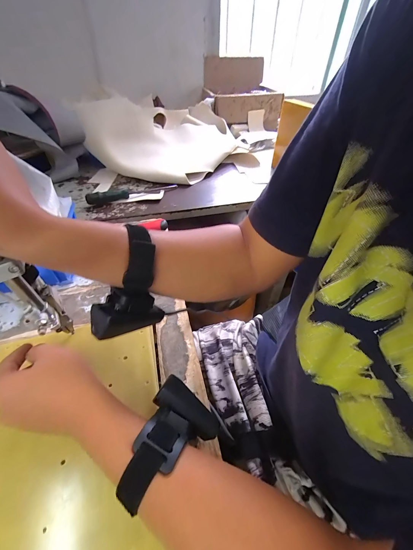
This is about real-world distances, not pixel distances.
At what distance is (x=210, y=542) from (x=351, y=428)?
0.141 metres

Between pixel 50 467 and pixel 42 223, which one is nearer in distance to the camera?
pixel 42 223

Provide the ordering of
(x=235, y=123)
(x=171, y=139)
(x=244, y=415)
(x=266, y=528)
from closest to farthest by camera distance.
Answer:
(x=266, y=528)
(x=244, y=415)
(x=171, y=139)
(x=235, y=123)

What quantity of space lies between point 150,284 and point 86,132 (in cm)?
74.1

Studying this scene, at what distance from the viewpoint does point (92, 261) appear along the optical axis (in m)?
0.204

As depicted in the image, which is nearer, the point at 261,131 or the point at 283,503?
the point at 283,503

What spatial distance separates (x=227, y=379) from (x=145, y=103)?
1196mm

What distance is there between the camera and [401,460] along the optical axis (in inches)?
6.12

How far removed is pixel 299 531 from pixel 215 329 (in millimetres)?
359

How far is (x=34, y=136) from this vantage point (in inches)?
25.21

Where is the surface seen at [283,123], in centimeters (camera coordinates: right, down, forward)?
(25.0, -49.5, 76.3)

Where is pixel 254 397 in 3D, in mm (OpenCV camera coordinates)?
(77, 197, 376)

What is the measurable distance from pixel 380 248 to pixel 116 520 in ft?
1.016

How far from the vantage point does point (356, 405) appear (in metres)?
0.200

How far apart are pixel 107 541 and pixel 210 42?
1.479 m

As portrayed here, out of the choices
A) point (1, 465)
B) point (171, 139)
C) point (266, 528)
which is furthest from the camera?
point (171, 139)

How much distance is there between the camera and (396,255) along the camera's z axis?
169mm

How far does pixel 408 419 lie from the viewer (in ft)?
0.518

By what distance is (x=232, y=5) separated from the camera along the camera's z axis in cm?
99.9

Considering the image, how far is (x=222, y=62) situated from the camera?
106.0 cm

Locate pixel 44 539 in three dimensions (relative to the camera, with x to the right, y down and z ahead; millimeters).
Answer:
(-132, 215, 190)

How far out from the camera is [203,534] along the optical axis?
162mm

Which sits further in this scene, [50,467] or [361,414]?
[50,467]
